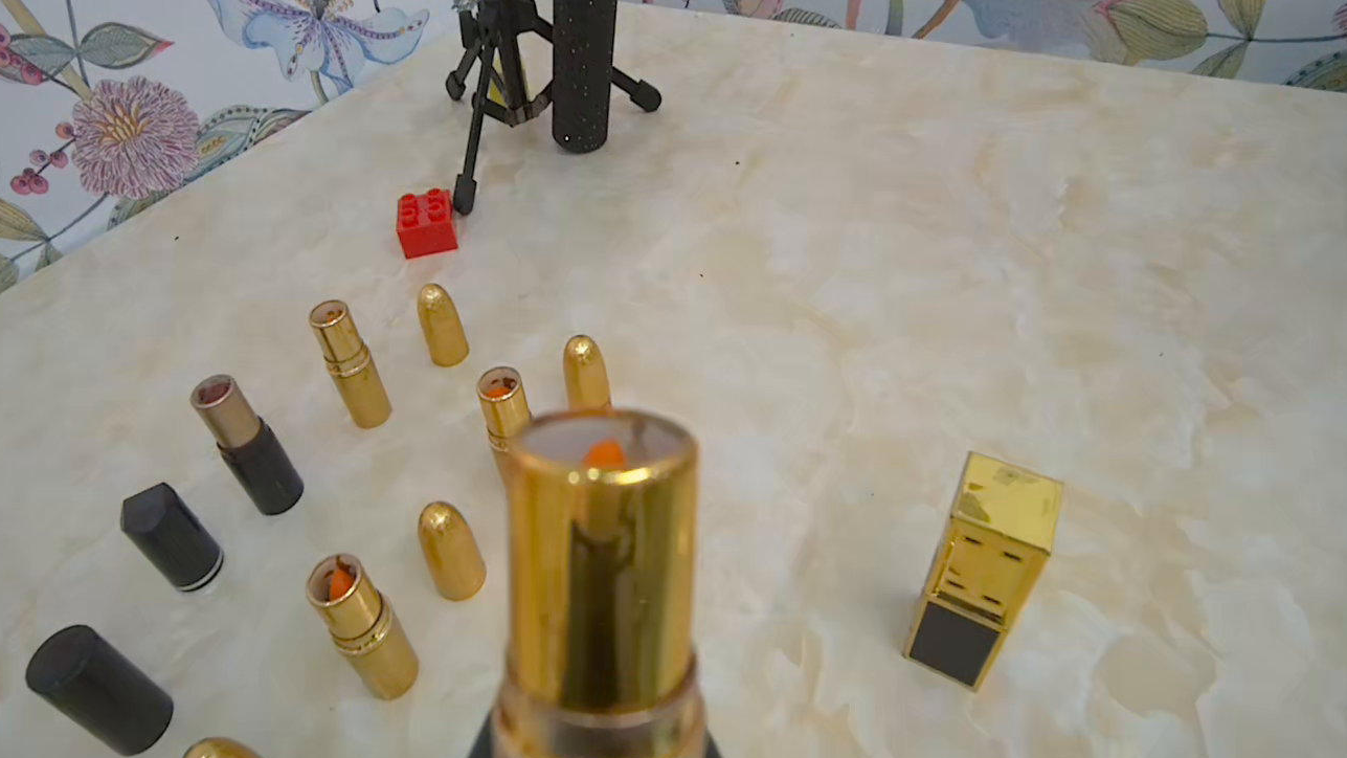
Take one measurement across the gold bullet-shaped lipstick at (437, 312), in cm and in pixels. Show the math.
Actual size ≈ 4.0 cm
Opposite edges: (428, 283), (453, 364)
Size in the image = √((453 − 428)² + (364 − 283)²) = 85 px
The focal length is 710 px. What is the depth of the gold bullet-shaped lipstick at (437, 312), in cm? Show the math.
Distance = focal length × actual size ÷ size in the image = 710 × 4.0 ÷ 85 = 33.4 cm
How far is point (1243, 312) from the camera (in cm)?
32.2
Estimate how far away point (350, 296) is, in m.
0.406
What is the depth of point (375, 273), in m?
0.418
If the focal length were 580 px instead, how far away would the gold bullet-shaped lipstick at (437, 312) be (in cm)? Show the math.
Distance = focal length × actual size ÷ size in the image = 580 × 4.0 ÷ 85 = 27.3 cm
